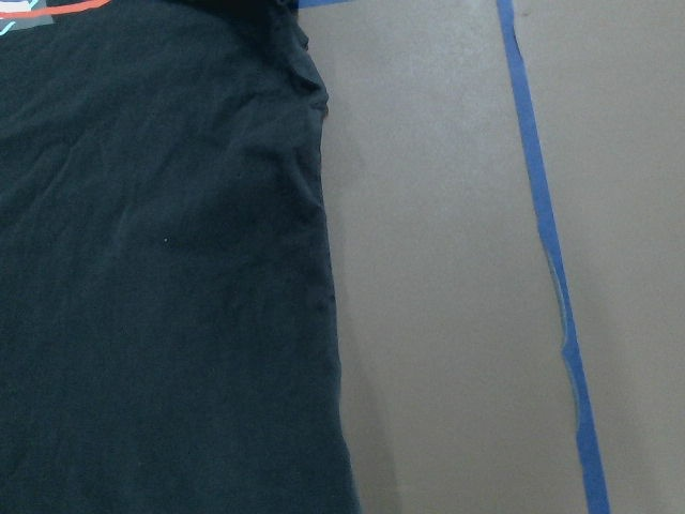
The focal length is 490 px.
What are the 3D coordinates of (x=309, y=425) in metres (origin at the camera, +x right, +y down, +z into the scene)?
(-0.017, 0.087, 0.254)

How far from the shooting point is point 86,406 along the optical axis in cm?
27.9

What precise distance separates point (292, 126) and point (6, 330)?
0.21 m

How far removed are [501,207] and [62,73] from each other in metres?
0.32

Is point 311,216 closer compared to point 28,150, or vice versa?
point 311,216

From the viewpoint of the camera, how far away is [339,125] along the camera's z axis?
0.32m

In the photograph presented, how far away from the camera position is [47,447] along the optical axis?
27.4 cm

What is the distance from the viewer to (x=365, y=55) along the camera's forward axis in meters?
0.33

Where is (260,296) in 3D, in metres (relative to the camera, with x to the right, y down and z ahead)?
(-0.048, 0.023, 0.284)

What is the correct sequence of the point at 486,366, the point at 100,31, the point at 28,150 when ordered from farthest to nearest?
the point at 100,31
the point at 28,150
the point at 486,366

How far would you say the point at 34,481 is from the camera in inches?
10.61

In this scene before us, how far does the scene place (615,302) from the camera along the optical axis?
0.858 feet

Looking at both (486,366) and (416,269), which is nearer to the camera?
(486,366)

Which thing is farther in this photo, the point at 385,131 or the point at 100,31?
the point at 100,31

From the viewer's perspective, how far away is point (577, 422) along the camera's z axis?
0.810 ft

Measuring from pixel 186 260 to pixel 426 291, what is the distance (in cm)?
14.3

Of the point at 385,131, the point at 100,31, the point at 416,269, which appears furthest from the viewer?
the point at 100,31

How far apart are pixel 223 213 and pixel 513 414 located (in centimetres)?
19.8

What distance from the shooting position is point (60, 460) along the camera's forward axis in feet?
0.89

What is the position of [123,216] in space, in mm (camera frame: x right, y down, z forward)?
(-139, -24, 313)

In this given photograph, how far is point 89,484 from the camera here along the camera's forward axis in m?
0.27

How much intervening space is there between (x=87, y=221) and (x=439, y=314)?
22.8cm

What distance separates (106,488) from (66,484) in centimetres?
2.3
